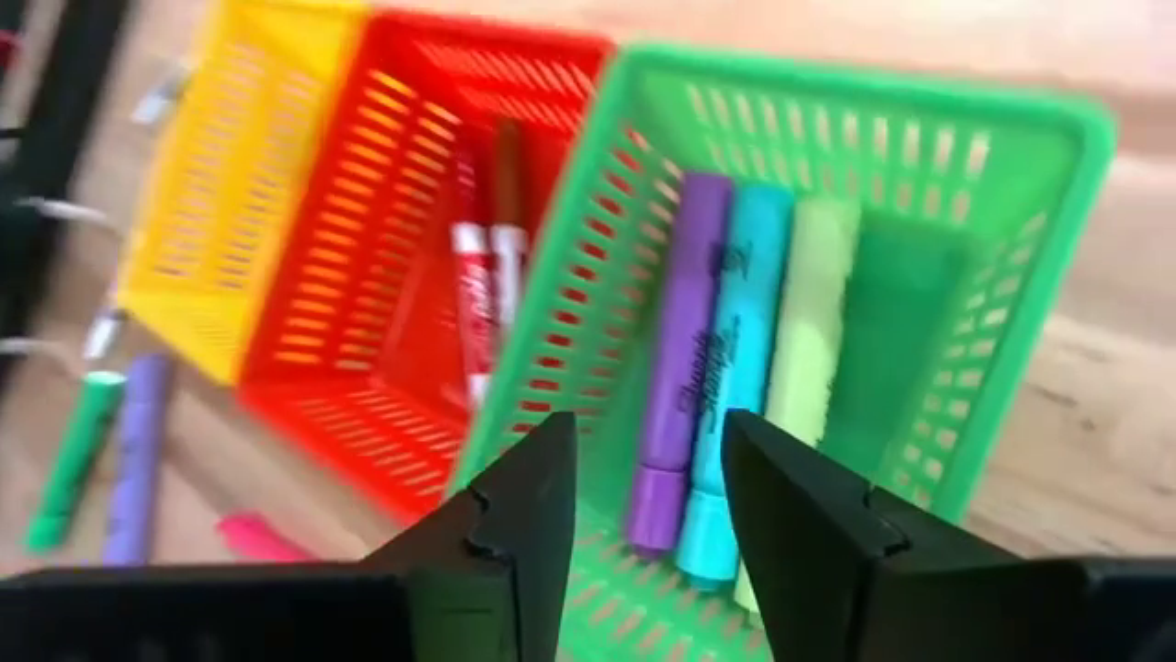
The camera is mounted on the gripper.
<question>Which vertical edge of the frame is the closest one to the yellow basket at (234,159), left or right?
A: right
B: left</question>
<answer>B</answer>
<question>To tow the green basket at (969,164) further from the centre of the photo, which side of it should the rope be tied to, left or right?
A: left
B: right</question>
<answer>B</answer>
